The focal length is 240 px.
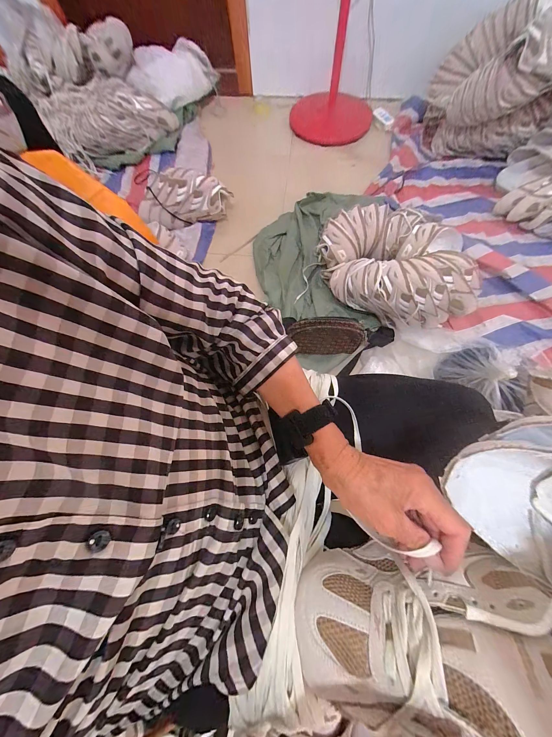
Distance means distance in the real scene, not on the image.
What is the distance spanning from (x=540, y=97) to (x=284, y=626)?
5.346 ft

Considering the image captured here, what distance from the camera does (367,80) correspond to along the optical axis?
1336 millimetres

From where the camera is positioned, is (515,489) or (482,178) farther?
(482,178)

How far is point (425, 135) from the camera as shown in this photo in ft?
3.910

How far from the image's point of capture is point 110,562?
0.141 meters

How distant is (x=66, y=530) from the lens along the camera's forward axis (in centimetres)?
13.3

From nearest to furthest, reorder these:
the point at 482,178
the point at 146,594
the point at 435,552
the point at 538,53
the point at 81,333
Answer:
the point at 81,333, the point at 146,594, the point at 435,552, the point at 538,53, the point at 482,178

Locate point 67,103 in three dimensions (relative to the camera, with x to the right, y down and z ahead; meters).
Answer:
(-1.038, -1.317, 1.214)

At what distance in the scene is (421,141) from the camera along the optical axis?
3.763ft

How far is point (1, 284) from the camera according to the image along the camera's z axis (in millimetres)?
129

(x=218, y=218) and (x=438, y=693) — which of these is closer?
(x=438, y=693)

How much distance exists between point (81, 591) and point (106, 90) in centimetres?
211.9

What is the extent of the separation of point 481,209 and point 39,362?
1.528 m

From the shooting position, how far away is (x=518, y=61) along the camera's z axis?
797 millimetres

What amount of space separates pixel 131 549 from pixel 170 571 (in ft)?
0.196

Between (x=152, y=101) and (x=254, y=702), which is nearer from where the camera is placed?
(x=254, y=702)

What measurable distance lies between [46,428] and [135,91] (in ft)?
6.723

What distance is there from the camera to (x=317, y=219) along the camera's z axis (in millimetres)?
1036

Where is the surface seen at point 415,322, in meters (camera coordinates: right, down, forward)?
(0.445, -0.145, 0.779)

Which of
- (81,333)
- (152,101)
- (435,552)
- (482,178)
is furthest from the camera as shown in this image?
(152,101)

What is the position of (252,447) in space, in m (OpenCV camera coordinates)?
(-0.027, 0.093, 0.289)

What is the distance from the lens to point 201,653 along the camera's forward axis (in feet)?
0.707

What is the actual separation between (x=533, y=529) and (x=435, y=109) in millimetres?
1645
